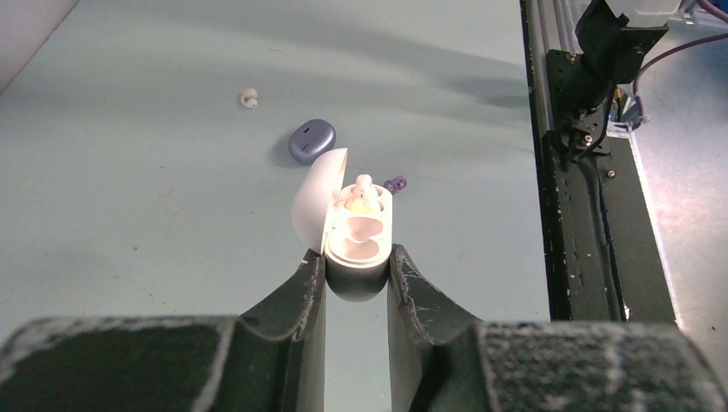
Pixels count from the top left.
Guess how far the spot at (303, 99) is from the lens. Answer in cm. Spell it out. Fifty-one centimetres.
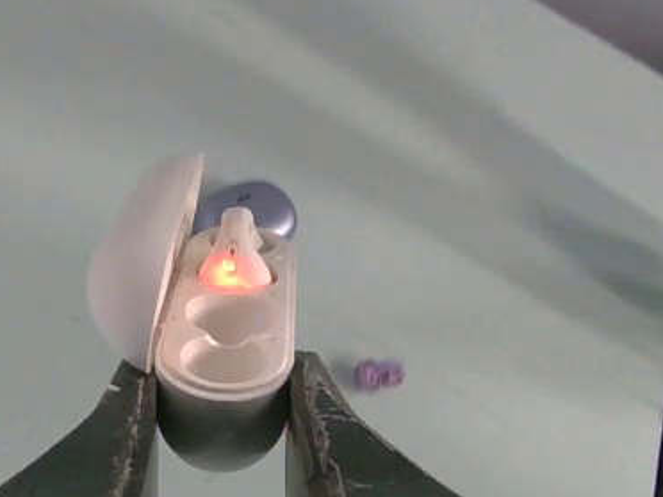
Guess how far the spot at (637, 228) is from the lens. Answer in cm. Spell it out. Sixty-one centimetres.
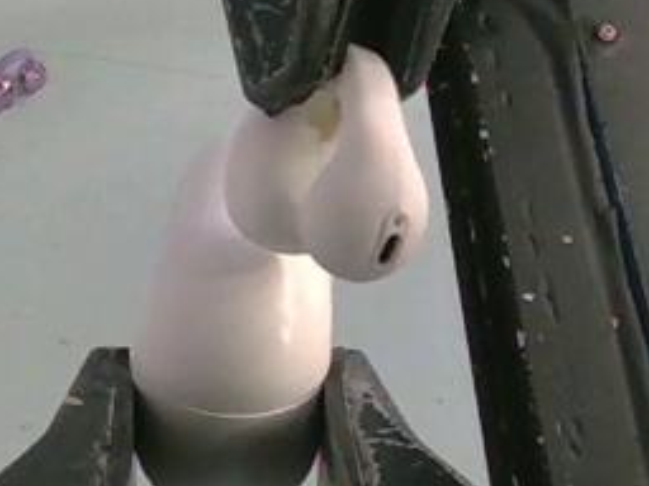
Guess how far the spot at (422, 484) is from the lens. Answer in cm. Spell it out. Ten centimetres.
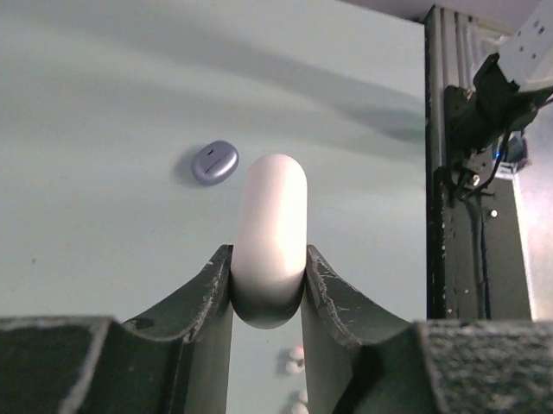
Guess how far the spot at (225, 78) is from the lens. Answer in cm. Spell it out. Fifty-five centimetres.
